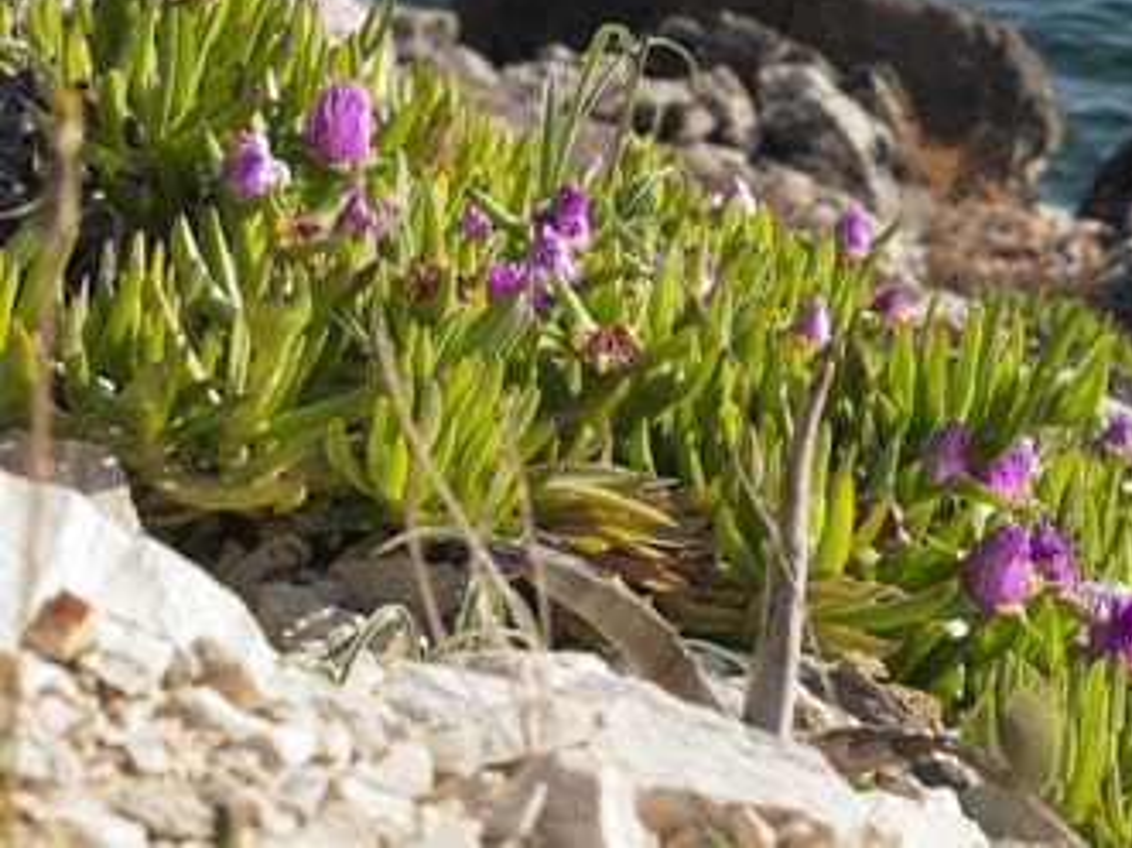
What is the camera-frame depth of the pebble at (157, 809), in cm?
181.1
